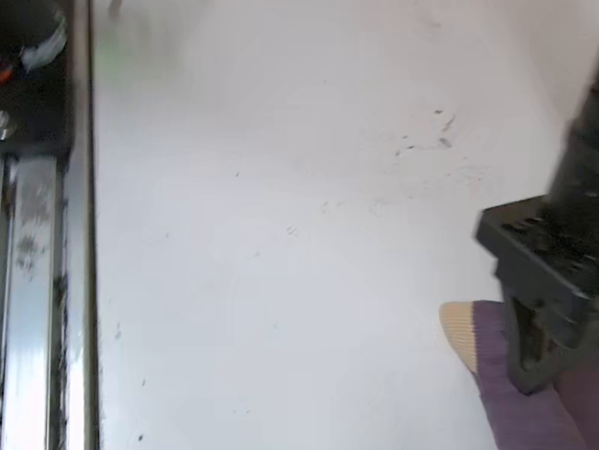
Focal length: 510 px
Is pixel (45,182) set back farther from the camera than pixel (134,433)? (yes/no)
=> Yes
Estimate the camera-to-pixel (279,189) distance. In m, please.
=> 0.378
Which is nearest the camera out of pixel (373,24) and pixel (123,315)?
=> pixel (123,315)
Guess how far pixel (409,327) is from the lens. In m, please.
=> 0.320
